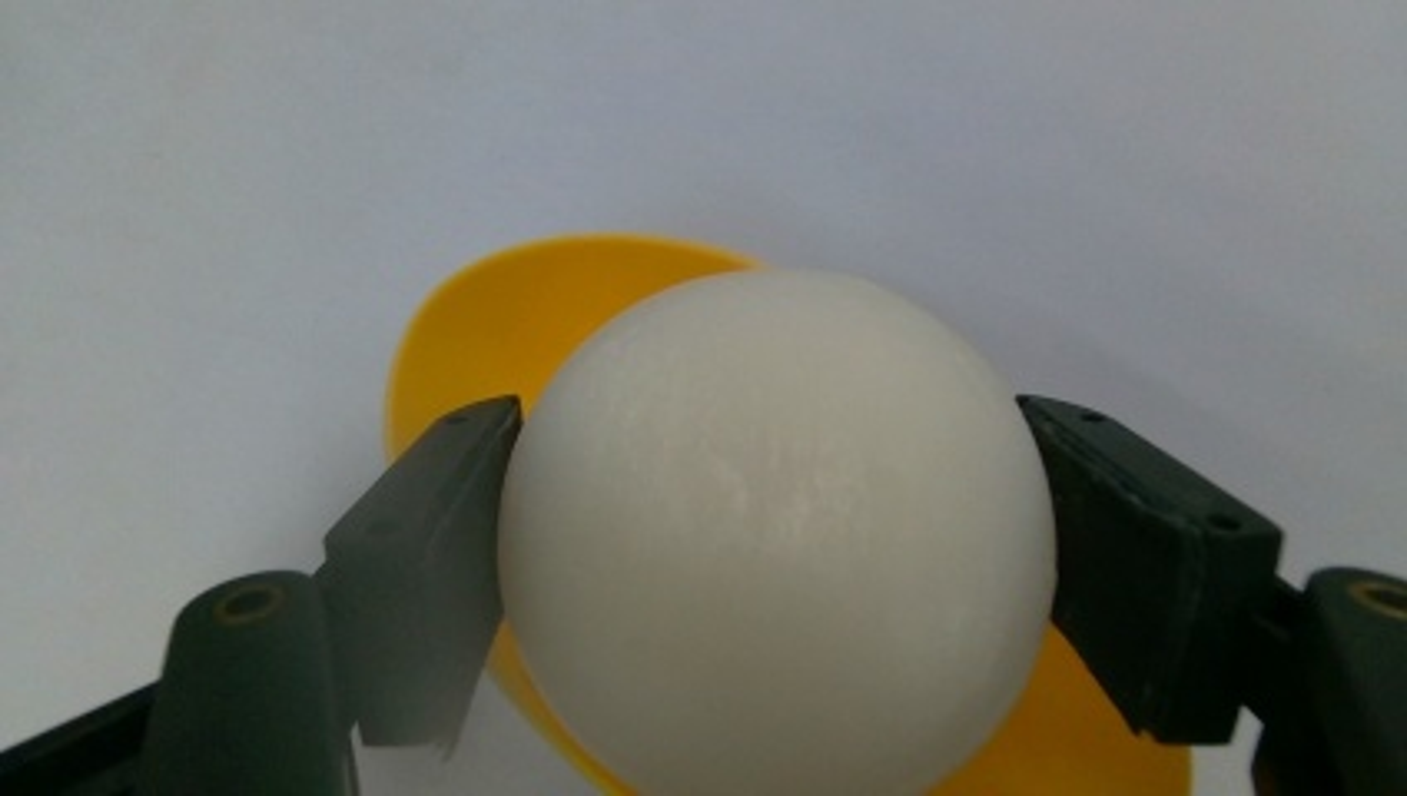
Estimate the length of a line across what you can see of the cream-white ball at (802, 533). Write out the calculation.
Physical size ~ 6.2 cm
Edge pixels: (502, 533), (1050, 533)
Size in pixels = 1050 - 502 = 548 px
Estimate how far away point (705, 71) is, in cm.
19.5
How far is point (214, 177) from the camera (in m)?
0.204
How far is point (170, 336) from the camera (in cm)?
19.0
